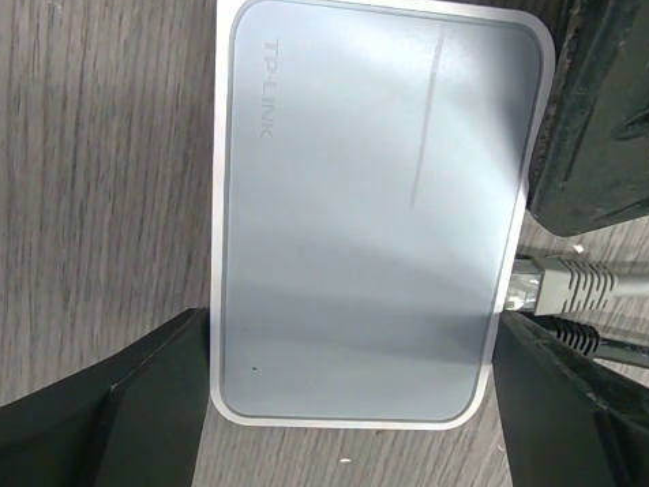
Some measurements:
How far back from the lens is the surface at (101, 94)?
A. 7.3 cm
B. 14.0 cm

B

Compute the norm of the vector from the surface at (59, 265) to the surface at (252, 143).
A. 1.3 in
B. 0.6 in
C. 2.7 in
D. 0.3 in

C

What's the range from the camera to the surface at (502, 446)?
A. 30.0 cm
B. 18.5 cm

B

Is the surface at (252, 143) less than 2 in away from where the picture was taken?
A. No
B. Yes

A

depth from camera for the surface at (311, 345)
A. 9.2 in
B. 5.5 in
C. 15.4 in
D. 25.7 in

B

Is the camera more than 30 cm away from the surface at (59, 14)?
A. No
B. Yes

A

